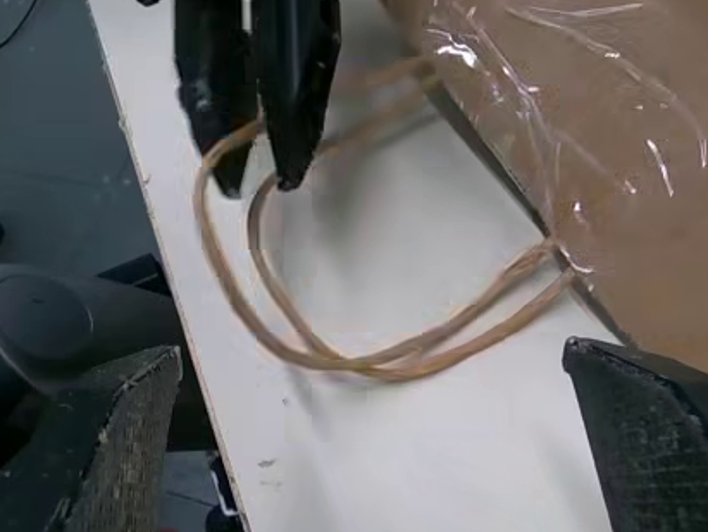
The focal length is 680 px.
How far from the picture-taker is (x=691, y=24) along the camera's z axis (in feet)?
0.58

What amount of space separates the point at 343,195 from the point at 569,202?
67 millimetres

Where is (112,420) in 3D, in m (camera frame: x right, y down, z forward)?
(-0.027, 0.017, 0.072)

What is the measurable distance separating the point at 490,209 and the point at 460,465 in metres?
0.08

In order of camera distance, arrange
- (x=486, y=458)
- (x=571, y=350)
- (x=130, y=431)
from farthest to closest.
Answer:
1. (x=486, y=458)
2. (x=571, y=350)
3. (x=130, y=431)

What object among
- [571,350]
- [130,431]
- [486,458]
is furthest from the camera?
[486,458]

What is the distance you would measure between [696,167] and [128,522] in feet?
0.50

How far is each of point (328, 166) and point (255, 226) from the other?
0.103ft

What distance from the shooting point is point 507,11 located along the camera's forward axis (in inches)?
8.14

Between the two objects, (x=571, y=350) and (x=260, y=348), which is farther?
(x=260, y=348)

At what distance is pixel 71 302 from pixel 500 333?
261mm

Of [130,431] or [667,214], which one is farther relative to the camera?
[667,214]

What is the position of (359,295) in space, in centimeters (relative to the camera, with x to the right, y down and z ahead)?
(0.1, 0.8, 19.6)

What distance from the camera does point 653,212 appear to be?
174 millimetres

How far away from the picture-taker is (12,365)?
0.31 metres

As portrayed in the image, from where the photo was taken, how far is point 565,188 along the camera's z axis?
0.19 meters

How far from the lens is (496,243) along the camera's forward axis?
0.650 feet

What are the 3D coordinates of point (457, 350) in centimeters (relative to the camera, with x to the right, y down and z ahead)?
(2.8, 2.3, 18.4)

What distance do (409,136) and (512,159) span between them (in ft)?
0.12

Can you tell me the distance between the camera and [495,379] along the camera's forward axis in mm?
180

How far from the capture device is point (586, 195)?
7.31 inches

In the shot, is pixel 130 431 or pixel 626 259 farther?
pixel 626 259

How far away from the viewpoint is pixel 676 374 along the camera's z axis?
8.3 centimetres
